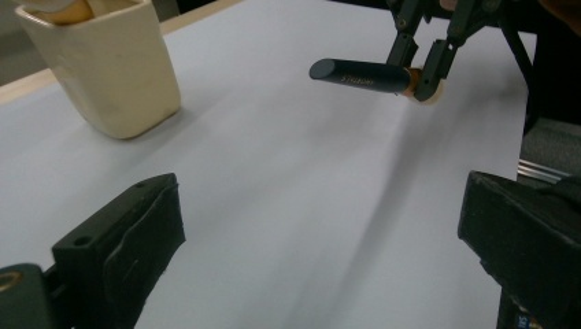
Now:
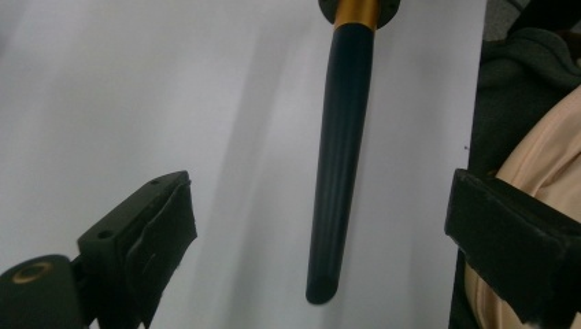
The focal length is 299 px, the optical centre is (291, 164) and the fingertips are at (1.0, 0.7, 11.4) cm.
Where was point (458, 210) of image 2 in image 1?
[472, 214]
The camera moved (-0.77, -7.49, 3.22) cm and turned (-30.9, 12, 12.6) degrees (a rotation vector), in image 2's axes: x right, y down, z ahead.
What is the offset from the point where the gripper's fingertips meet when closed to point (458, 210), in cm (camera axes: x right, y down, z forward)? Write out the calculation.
In image 1: (472, 214)
Lens distortion: small
With the camera's turn undone = (472, 214) rotated by (30.9, -12, -12.6) degrees = (395, 16)
Parallax in y = 16 − 210 = -194 px
Pixels from centre = 16 − 164 = -148 px
Depth = (focal length × move down − pixels from centre × move ahead) / parallax = (299 × (-7.49) − (-148) × 3.22) / (-194) = (-2239.51 − (-476.56)) / (-194) = -1762.95 / (-194) = 9.1 cm
Right of the camera = (x − centre x) × depth / focal length = (458 − 291) × 9.1 / 299 = 5.1 cm
Down from the camera = (y − centre y) × depth / focal length = (210 − 164) × 9.1 / 299 = 1.4 cm
Offset = (right, down, depth) − fingertips = (5.1, 1.4, 9.1) − (1.0, 0.7, 11.4) = (4.1, 0.7, -2.3) cm
Between the fingers? maybe
